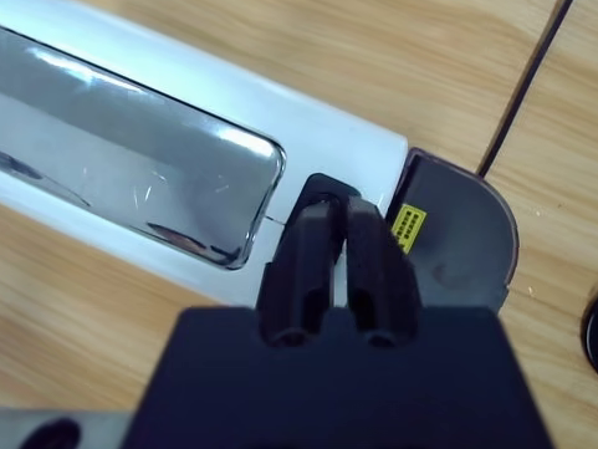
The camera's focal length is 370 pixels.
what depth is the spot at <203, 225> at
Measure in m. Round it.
0.13

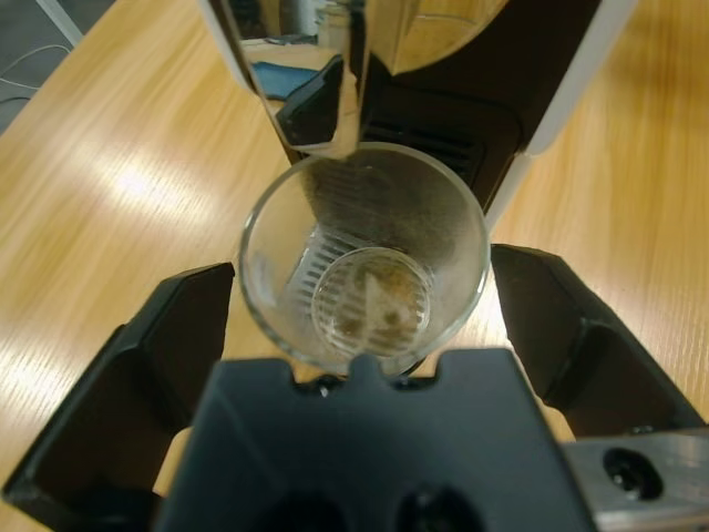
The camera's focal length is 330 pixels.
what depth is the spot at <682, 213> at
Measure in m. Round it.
0.20

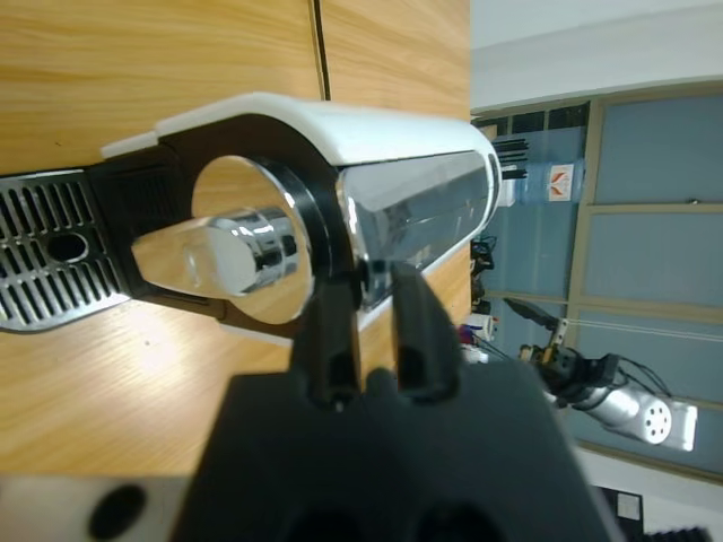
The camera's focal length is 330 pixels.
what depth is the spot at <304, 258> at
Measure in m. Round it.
0.12

